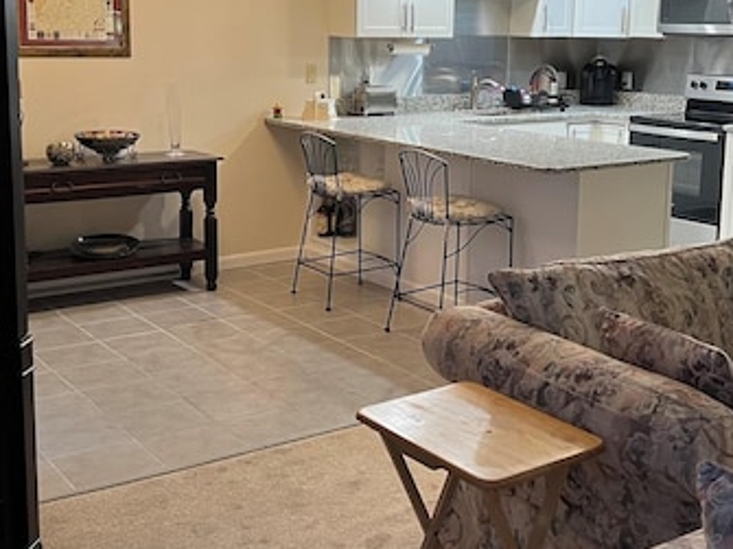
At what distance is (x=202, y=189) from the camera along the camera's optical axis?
584 cm

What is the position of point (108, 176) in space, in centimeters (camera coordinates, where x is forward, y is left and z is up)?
(545, 136, 52)

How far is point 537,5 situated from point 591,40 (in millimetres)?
863

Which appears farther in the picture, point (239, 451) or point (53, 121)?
point (53, 121)

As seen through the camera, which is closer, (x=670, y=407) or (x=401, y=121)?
(x=670, y=407)

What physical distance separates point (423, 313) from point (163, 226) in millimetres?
1729

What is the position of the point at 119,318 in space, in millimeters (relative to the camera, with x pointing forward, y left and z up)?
(5383, 1267, -218)

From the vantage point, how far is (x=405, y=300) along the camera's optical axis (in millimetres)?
5617

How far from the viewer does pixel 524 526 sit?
265 cm

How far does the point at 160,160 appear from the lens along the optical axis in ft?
18.5

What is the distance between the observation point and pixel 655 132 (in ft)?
21.9

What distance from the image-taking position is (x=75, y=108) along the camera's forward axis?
224 inches

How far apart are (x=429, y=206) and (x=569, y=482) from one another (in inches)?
100

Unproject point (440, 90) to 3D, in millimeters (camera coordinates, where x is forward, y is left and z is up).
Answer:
(7060, -519, 1285)

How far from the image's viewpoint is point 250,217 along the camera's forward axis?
6471 mm

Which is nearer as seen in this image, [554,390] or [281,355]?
[554,390]

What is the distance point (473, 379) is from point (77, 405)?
7.14 ft

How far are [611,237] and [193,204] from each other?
269 cm

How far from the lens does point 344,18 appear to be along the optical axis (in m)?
6.31

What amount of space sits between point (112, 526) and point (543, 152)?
259cm

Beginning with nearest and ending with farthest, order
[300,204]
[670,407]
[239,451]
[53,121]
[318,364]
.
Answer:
1. [670,407]
2. [239,451]
3. [318,364]
4. [53,121]
5. [300,204]

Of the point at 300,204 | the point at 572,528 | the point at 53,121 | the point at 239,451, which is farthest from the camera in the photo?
the point at 300,204

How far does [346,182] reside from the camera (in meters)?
5.45
